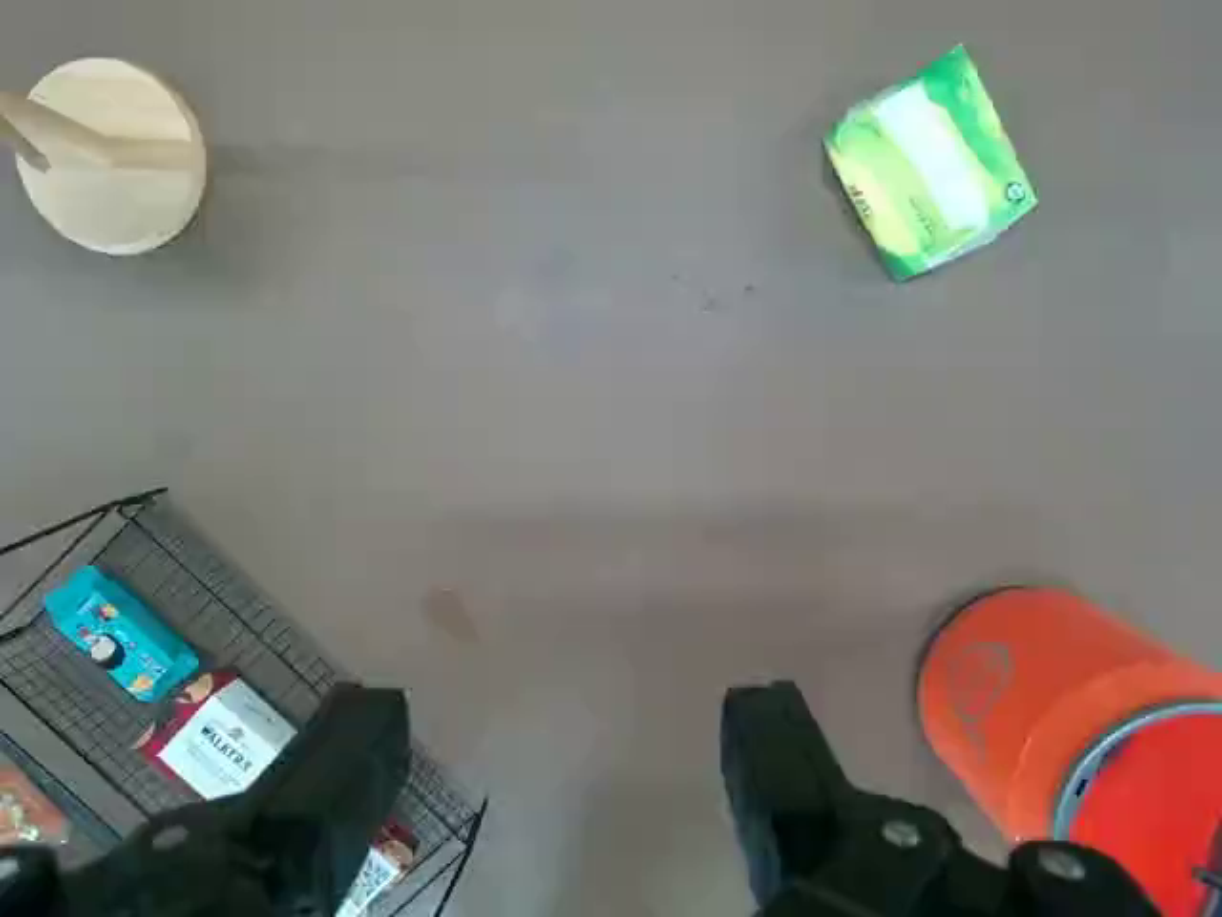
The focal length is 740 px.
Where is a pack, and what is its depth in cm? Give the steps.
Pixel: (928, 165)
Edges: (888, 89), (973, 250)
Size in pixels = √((973 − 888)² + (250 − 89)²) = 182 px
Actual size ≈ 13.1 cm
Depth = focal length × actual size ÷ size in pixels = 740 × 13.1 ÷ 182 = 53.3 cm
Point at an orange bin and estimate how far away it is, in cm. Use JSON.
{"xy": [1041, 696], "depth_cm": 48.4}
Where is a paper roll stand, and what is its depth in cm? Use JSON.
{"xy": [107, 132], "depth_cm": 58.9}
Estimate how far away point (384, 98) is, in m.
0.59
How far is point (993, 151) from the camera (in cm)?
53.4
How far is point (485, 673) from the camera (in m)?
0.65
